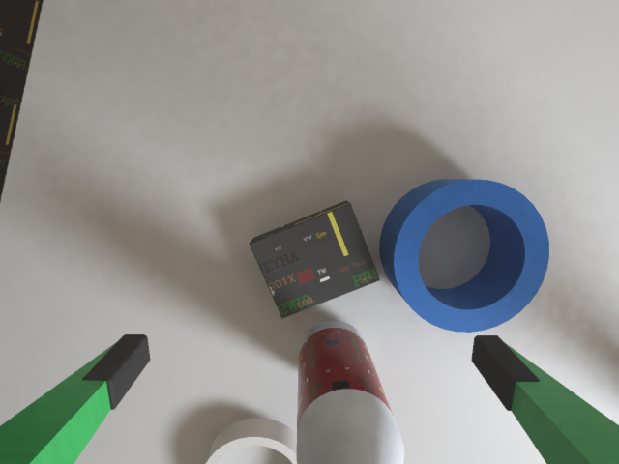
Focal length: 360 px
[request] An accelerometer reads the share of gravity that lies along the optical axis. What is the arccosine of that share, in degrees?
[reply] Roughly 9°
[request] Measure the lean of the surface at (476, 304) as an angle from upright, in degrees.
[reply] Roughly 1°
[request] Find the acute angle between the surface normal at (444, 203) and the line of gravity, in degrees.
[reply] Roughly 0°
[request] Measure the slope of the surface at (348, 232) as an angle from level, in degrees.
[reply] Roughly 0°
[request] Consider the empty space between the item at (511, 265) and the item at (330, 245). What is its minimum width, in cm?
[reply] Roughly 0.8 centimeters
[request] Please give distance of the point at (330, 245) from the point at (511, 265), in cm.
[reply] Roughly 13.6 centimeters
